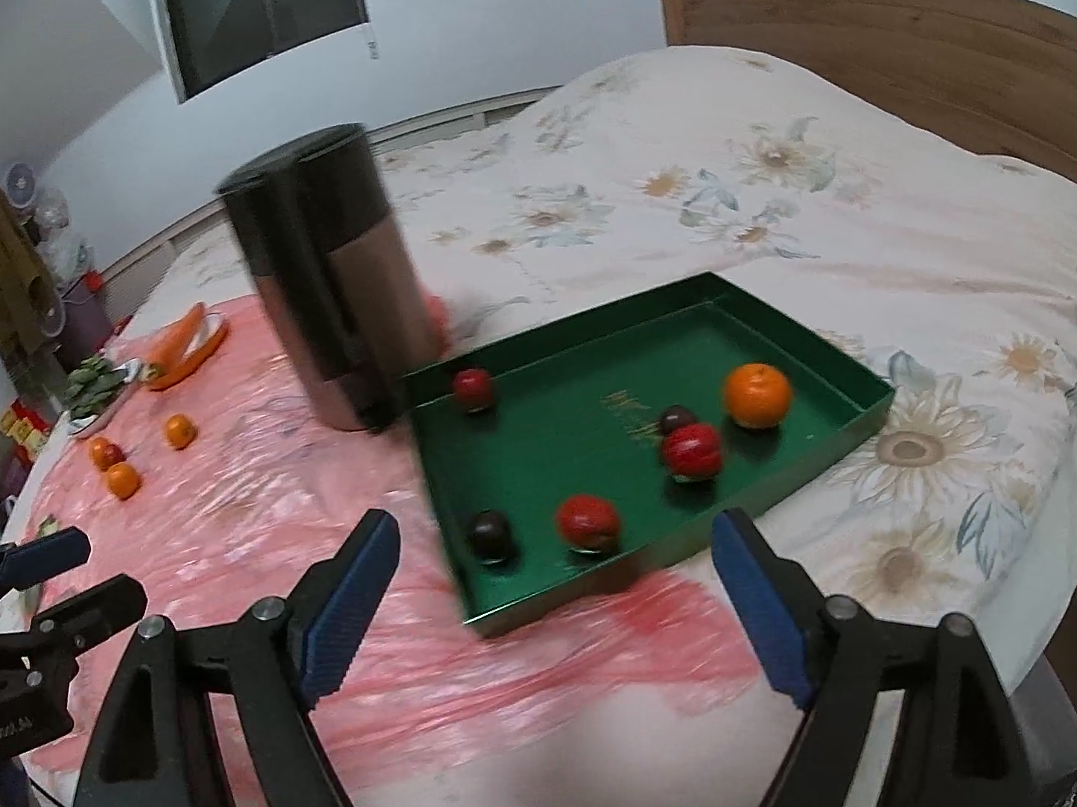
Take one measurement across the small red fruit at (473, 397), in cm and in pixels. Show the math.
True size ≈ 3.5 cm
Opposite edges: (470, 367), (476, 414)
Size in the image = √((476 − 470)² + (414 − 367)²) = 47 px
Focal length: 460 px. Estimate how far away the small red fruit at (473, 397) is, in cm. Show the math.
Distance = focal length × true size ÷ size in the image = 460 × 3.5 ÷ 47 = 34.3 cm
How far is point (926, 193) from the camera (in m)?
0.42
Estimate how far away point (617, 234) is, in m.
0.55
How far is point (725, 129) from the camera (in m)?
0.64
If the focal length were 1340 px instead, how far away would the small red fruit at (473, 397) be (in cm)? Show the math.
Distance = focal length × true size ÷ size in the image = 1340 × 3.5 ÷ 47 = 99.8 cm
